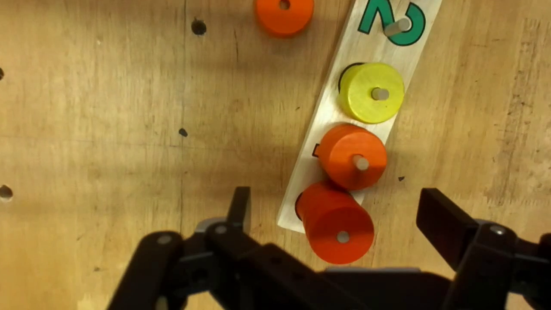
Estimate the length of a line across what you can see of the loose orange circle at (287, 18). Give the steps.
Real size ~ 3.4 cm
Endpoints: (256, 18), (311, 18)
Size in pixels = 311 - 256 = 55 px
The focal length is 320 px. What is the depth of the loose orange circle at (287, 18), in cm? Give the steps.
Distance = focal length * real size / size in pixels = 320 * 3.4 / 55 = 19.8 cm
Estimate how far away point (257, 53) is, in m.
0.21
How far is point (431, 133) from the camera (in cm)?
23.3
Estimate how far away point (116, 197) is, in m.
0.23
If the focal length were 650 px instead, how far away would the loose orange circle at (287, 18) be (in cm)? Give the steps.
Distance = focal length * real size / size in pixels = 650 * 3.4 / 55 = 40.2 cm
